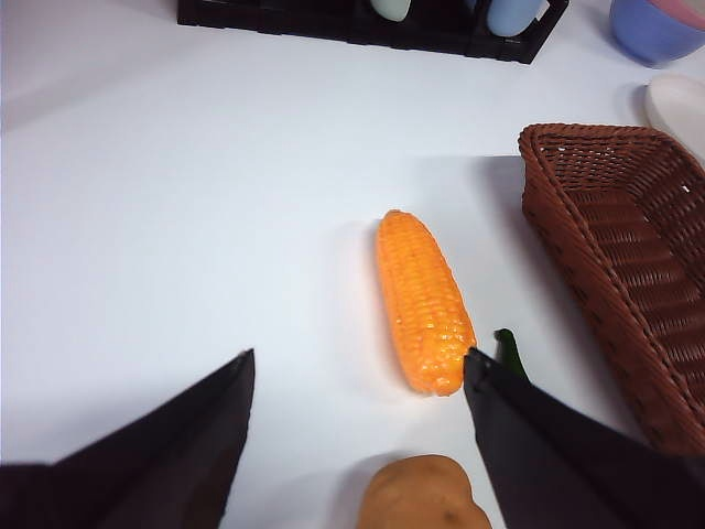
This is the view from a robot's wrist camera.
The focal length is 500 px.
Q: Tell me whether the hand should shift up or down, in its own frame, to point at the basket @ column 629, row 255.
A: down
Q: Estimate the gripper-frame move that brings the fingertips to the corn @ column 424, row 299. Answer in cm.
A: 3.9 cm to the right, 5.4 cm down, 16.3 cm forward
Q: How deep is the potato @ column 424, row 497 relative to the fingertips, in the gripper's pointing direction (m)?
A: approx. 0.066 m
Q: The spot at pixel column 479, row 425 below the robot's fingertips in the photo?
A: yep
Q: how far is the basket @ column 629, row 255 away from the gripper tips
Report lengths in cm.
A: approx. 37.8 cm
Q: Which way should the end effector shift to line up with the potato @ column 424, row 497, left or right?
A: right
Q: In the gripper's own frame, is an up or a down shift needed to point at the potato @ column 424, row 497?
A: down
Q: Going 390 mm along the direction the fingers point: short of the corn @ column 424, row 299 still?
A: nope
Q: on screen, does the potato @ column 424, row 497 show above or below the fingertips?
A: below
